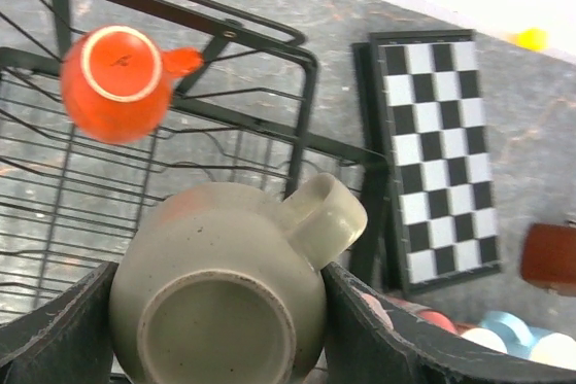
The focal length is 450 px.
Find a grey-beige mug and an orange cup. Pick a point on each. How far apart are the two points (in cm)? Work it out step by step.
Grey-beige mug: pixel (219, 315), depth: about 11.0 cm
Orange cup: pixel (116, 78), depth: about 22.0 cm
Difference in the image plane: about 10.6 cm
Depth difference = 22.0 - 11.0 = 11.0 cm
Straight-line distance = sqrt(difference in the image plane^2 + depth difference^2) = sqrt(10.6^2 + 11.0^2) = 15.3 cm
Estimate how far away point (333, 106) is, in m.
0.541
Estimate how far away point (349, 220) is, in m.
0.117
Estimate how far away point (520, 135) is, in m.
0.634
